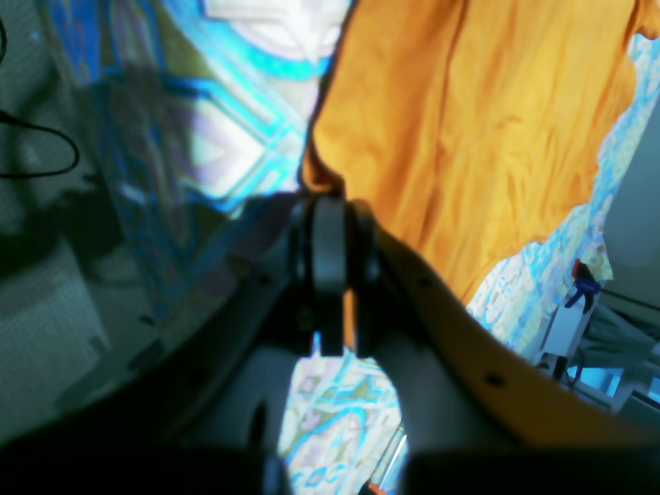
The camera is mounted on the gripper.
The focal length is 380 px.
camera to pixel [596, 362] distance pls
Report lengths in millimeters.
1964
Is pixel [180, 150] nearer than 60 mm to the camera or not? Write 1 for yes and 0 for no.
0
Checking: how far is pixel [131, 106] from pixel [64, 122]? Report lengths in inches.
31.1
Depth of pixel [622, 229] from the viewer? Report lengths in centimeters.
67.6
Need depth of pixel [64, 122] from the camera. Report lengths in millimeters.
727
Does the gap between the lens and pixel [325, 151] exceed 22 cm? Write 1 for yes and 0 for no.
0
